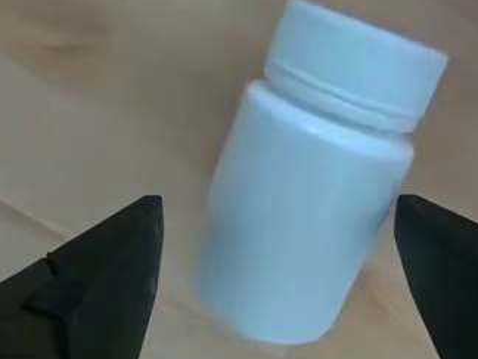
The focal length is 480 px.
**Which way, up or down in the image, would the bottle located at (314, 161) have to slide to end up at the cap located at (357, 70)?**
up

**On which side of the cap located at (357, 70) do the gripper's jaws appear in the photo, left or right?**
left

